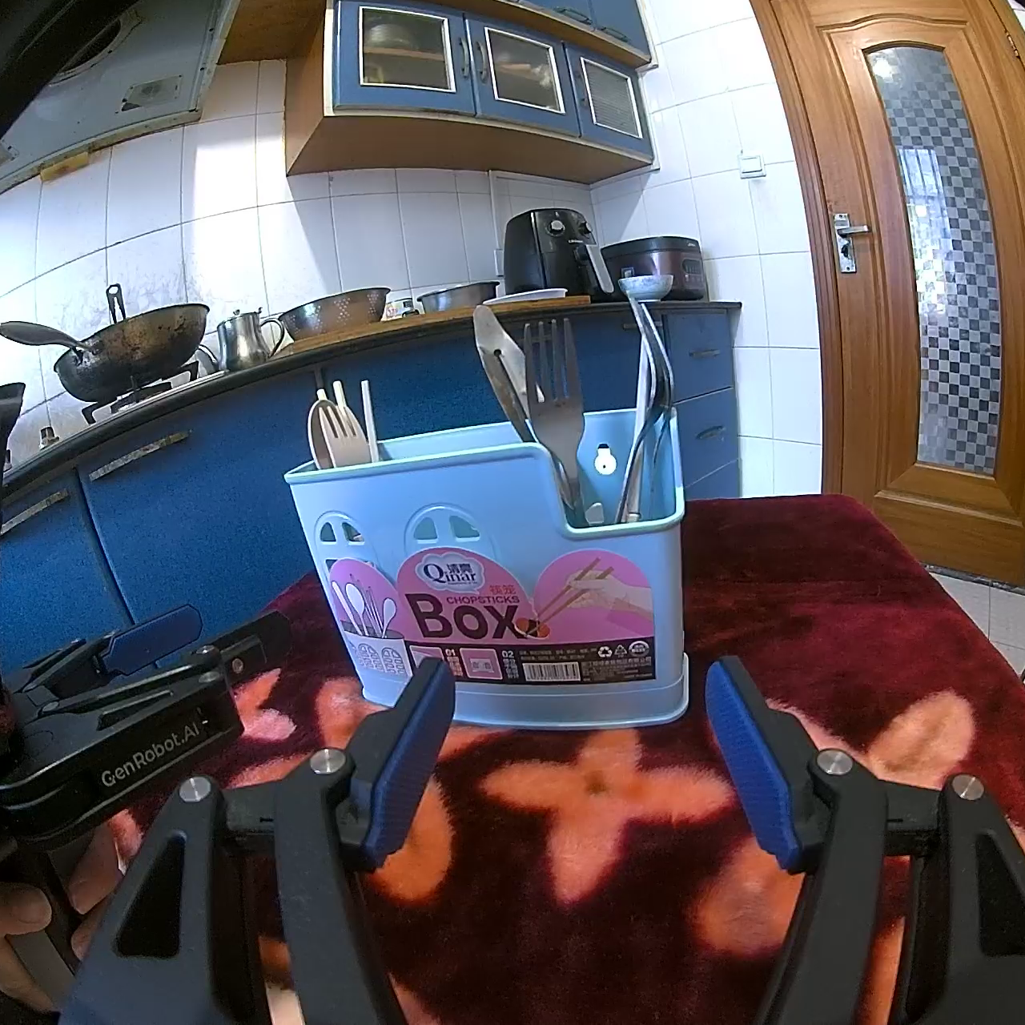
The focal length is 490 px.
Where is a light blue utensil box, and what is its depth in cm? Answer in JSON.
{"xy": [480, 492], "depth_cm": 19.1}
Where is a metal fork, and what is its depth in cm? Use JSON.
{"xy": [556, 412], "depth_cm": 20.4}
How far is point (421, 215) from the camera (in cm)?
110.9
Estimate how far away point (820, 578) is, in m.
0.324
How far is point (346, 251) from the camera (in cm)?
99.6
